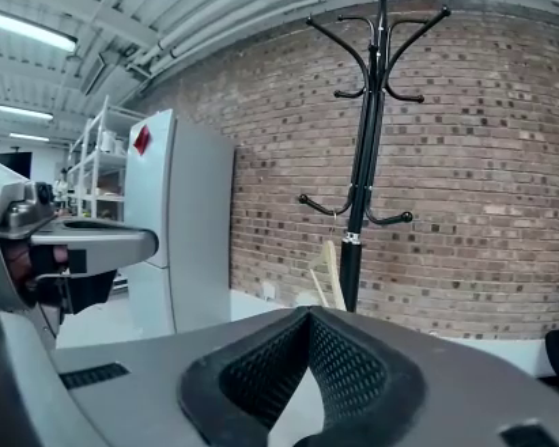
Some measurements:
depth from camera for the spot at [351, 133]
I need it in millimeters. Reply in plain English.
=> Roughly 1061 millimetres from the viewpoint.
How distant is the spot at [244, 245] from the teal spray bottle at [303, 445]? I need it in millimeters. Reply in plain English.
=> I can't spot any teal spray bottle.
